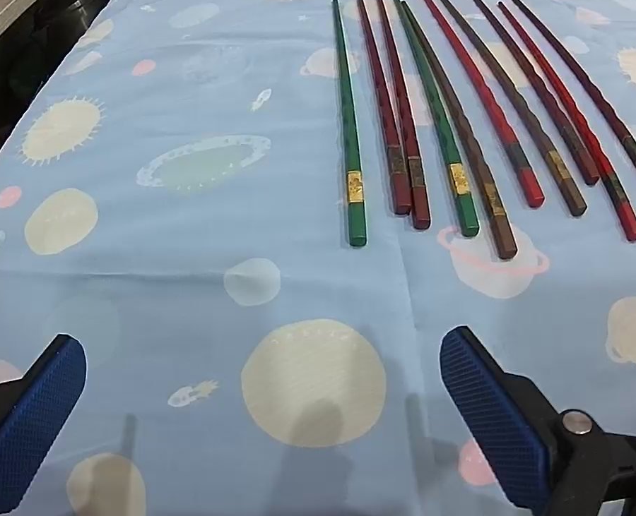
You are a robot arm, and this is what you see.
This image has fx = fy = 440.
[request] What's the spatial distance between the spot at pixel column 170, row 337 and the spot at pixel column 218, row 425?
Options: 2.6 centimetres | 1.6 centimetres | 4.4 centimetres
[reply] 4.4 centimetres
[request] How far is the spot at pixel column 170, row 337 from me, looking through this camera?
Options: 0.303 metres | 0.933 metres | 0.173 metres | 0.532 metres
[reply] 0.173 metres
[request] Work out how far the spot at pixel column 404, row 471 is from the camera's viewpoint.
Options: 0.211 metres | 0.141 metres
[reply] 0.141 metres
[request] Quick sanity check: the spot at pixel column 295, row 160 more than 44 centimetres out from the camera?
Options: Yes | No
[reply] No
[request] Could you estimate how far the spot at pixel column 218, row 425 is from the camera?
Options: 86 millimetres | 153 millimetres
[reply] 153 millimetres
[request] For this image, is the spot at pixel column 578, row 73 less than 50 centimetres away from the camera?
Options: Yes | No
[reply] Yes
